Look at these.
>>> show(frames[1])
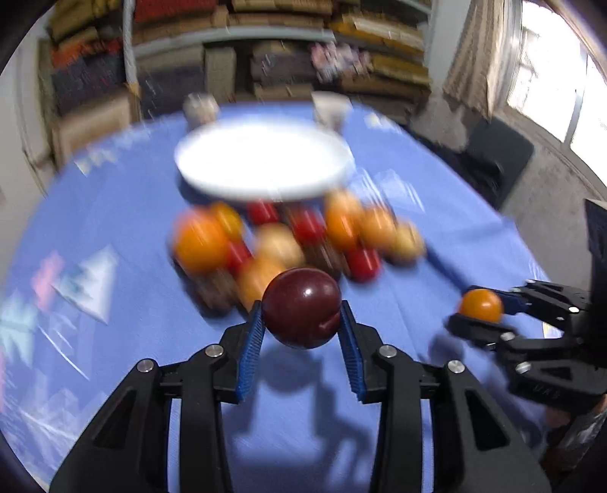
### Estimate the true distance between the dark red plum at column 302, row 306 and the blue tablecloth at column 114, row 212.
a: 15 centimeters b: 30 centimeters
b: 30 centimeters

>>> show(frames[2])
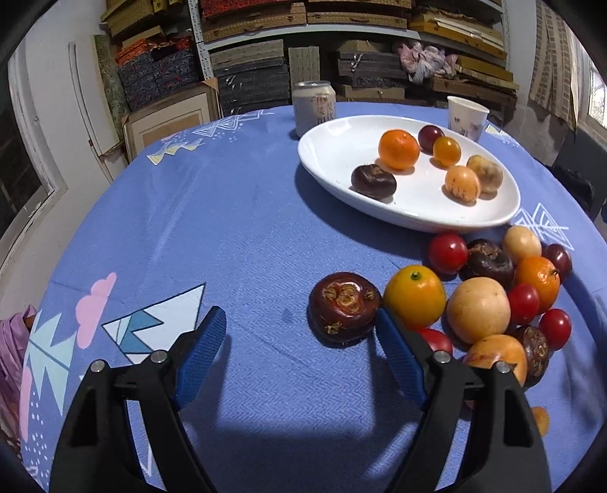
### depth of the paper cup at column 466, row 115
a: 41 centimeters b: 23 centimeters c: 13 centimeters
b: 23 centimeters

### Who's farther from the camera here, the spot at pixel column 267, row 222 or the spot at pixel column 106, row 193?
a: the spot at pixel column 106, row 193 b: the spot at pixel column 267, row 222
a: the spot at pixel column 106, row 193

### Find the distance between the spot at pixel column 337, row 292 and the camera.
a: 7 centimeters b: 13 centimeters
b: 13 centimeters

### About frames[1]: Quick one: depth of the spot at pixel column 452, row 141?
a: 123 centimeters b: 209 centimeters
a: 123 centimeters

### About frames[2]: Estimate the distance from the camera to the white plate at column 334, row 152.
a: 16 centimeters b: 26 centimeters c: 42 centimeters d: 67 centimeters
b: 26 centimeters

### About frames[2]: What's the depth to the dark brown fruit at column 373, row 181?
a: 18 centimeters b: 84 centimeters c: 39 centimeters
a: 18 centimeters

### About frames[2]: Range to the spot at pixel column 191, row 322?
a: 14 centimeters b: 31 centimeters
a: 14 centimeters

